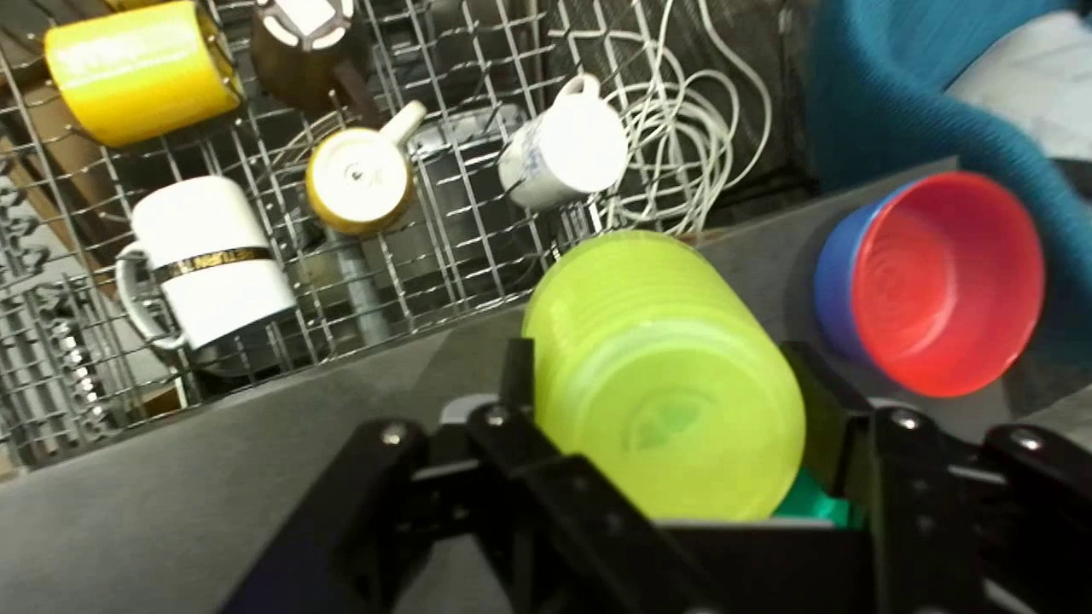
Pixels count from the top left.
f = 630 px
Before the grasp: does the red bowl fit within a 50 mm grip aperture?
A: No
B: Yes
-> A
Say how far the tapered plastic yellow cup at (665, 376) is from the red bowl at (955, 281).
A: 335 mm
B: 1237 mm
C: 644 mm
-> A
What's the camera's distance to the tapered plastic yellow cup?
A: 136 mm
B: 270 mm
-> A
